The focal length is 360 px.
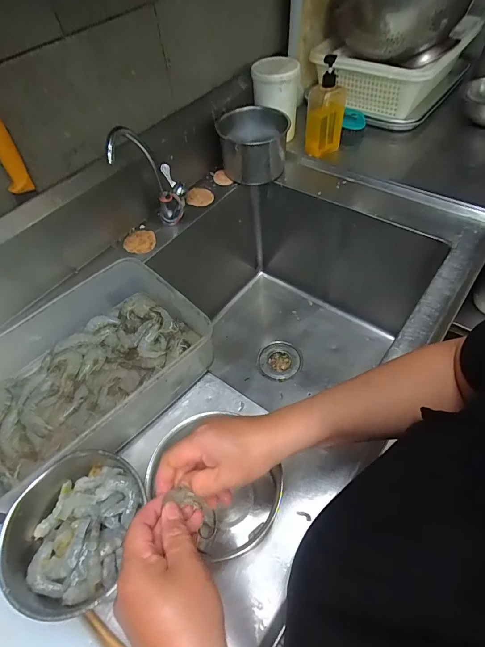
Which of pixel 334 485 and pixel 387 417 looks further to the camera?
pixel 334 485

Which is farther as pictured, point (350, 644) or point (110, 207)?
point (110, 207)

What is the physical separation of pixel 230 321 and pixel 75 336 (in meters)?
0.522

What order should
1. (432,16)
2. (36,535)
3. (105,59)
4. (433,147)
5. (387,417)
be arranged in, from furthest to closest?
1. (433,147)
2. (432,16)
3. (105,59)
4. (36,535)
5. (387,417)

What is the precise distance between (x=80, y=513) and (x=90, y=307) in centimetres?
37.6

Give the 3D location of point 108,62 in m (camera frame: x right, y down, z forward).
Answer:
(-0.257, -0.500, 0.681)

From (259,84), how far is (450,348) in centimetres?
80.9

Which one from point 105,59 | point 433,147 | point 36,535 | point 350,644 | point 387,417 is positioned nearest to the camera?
point 350,644

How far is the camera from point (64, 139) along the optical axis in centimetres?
66.3

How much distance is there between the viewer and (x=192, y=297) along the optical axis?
1.275 meters

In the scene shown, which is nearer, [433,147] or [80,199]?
[80,199]

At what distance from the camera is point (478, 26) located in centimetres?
96.6

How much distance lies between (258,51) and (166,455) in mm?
1095

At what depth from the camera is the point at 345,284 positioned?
1.009 metres

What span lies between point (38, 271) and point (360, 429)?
66.1 centimetres

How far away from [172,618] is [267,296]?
942mm

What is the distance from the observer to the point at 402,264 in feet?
2.807

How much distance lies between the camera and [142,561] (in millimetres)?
264

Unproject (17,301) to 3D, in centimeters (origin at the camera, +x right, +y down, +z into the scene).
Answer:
(-44.2, -4.3, 69.9)

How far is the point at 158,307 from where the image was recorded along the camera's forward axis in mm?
644

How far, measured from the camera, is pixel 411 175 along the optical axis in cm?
98.3

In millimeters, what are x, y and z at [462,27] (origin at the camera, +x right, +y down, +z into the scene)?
(573, -770, 927)

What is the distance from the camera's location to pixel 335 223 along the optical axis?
34.54 inches
